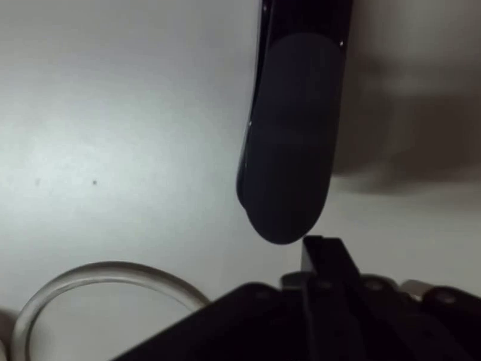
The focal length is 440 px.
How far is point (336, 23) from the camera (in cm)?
16.9
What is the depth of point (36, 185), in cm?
24.4
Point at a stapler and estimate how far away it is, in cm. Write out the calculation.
Position in the image: (294, 137)
Edge pixels: (250, 113), (338, 125)
Span in pixels = √((338 - 250)² + (125 - 113)²) = 89 px
Physical span ≈ 3.6 cm
Distance = focal length × physical span / span in pixels = 440 × 3.6 / 89 = 17.8 cm
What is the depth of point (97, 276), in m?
0.261
